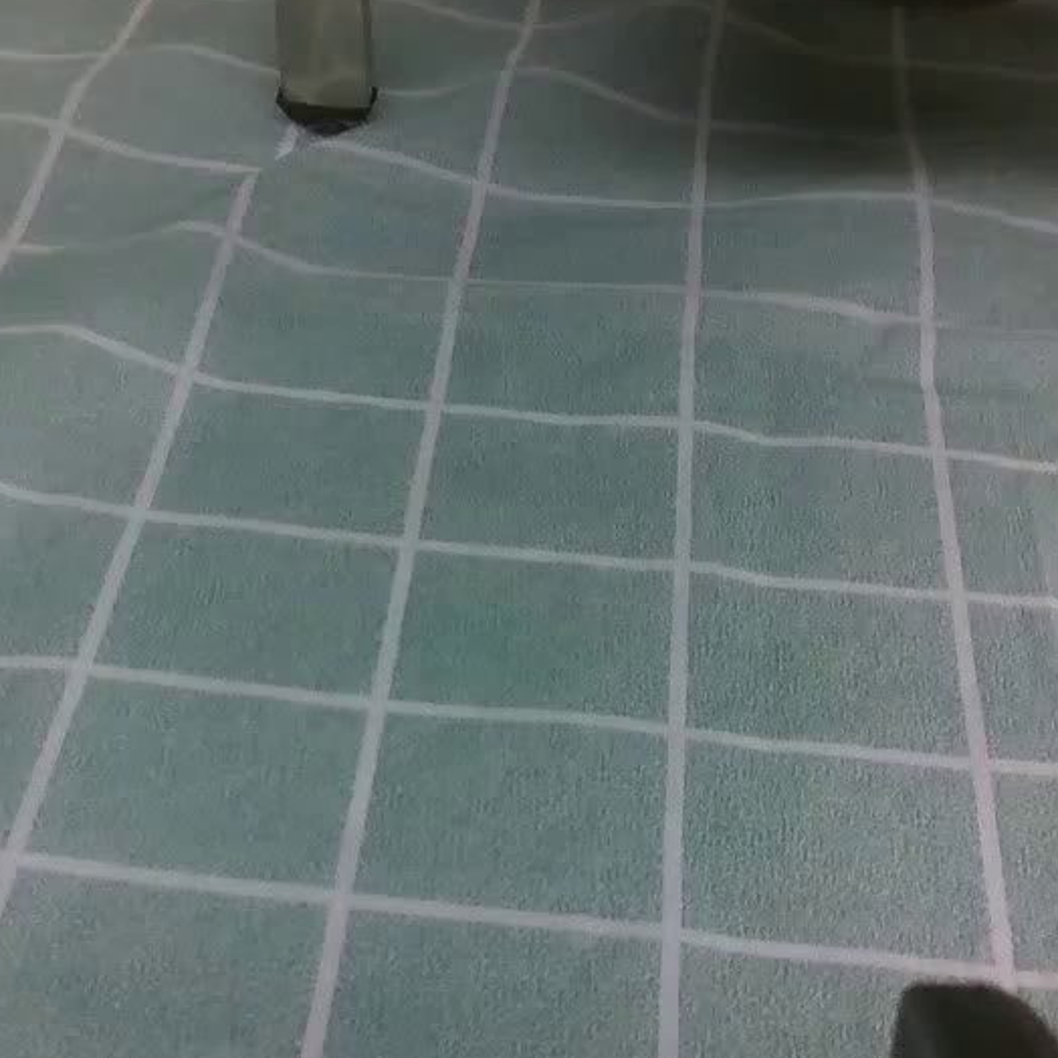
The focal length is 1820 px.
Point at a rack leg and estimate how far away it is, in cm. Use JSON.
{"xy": [326, 25], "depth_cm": 40.1}
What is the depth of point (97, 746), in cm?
28.2
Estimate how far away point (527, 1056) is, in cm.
24.7
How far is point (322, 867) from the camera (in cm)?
26.8
